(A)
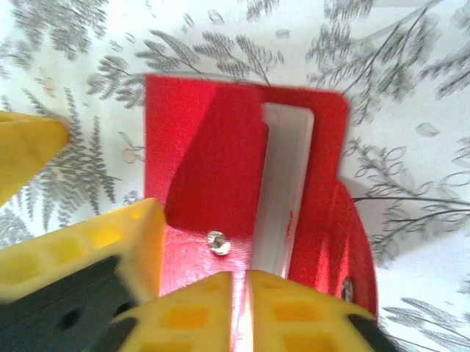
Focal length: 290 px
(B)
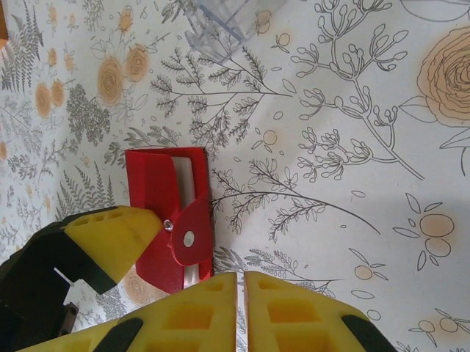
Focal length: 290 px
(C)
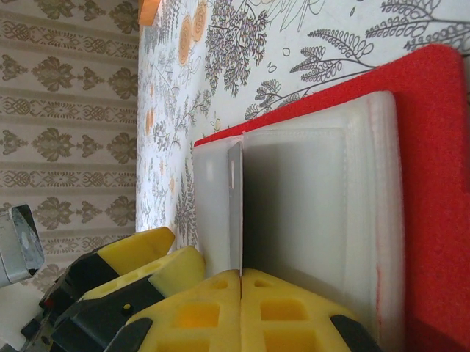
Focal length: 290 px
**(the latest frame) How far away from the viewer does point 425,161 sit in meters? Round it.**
0.06

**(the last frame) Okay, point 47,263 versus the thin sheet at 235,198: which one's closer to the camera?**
thin sheet at 235,198

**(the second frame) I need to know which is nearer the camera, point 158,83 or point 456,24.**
point 456,24

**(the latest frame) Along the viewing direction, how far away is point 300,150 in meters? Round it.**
0.09

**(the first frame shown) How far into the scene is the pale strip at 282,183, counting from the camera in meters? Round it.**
0.11

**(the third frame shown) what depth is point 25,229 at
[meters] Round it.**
0.17

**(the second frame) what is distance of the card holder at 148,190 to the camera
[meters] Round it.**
0.21

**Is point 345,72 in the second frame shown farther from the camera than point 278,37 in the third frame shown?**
Yes

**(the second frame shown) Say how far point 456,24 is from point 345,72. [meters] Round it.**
0.05

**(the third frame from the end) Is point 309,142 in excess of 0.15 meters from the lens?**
No

